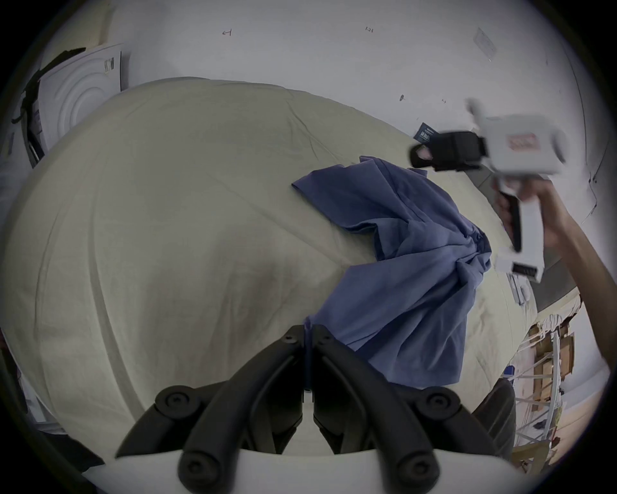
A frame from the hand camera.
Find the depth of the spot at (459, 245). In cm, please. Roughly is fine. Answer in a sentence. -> Along the camera's viewing axis, the spot at (459, 245) is 18 centimeters out.
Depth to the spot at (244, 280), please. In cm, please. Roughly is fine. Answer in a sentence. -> The estimated depth of the spot at (244, 280) from the camera is 14 centimeters.
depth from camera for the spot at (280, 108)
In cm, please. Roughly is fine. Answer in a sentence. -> From where the picture was taken, the spot at (280, 108) is about 37 centimeters away.
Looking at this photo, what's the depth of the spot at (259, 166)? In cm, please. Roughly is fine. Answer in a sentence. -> The spot at (259, 166) appears at a camera distance of 21 centimeters.
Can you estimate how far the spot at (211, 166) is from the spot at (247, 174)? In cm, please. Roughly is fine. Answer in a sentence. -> The segment joining the spot at (247, 174) and the spot at (211, 166) has a length of 5 centimeters.
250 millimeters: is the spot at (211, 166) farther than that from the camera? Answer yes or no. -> No
